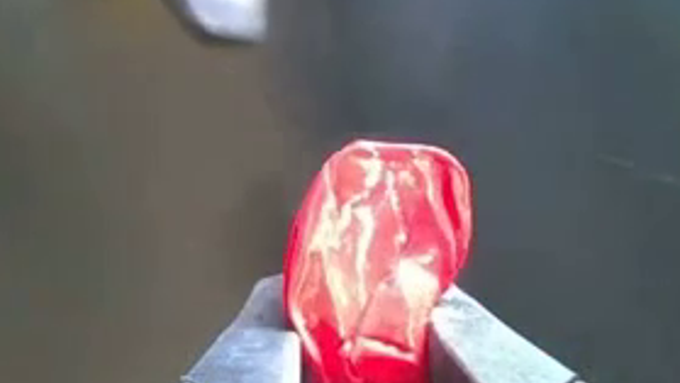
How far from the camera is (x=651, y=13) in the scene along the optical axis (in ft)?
0.89

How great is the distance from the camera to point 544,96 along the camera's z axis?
0.869 ft

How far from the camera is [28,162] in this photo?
0.31 metres

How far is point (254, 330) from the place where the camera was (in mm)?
87

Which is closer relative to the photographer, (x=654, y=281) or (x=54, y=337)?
(x=654, y=281)

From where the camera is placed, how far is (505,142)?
259 millimetres

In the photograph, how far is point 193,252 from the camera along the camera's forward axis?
0.27m

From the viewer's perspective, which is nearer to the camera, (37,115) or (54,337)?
(54,337)

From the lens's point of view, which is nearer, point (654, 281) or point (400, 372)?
point (400, 372)

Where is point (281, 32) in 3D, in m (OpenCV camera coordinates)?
(-0.023, -0.062, 0.309)

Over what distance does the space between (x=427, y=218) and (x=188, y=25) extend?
60 millimetres

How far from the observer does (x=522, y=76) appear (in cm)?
27.1

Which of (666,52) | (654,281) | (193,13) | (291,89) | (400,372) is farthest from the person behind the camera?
(291,89)

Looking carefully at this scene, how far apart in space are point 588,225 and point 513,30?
81mm

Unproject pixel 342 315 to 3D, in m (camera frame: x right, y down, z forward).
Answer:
(0.000, 0.014, 0.091)

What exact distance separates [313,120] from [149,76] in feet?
0.25

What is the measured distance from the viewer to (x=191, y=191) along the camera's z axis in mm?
281

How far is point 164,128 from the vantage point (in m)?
0.30

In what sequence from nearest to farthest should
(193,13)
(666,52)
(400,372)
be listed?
(400,372)
(193,13)
(666,52)

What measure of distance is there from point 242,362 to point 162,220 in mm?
206

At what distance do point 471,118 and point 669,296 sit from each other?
84mm

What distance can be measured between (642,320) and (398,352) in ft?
0.50

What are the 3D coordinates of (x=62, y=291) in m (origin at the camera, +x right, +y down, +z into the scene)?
(-0.098, 0.035, 0.273)
